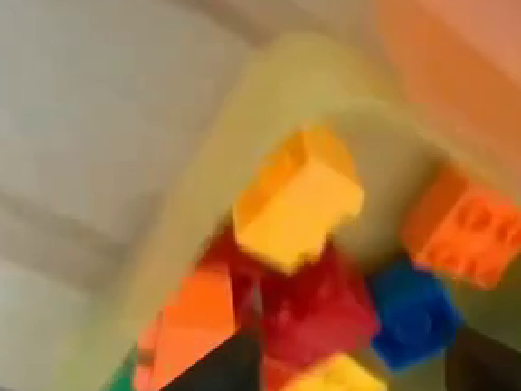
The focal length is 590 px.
### Would a person carrying the blue block @ (409, 297) over to the yellow cube @ (301, 200) have to move it toward the right or the left side of the photo?
Left

### Ignoring left and right, is the blue block @ (409, 297) up or down from the yellow cube @ (301, 200) in the picture?
Down

### Is the blue block @ (409, 297) narrow enough to be grasped by fingers that can open only to 0.043 m? Answer yes or no.
Yes

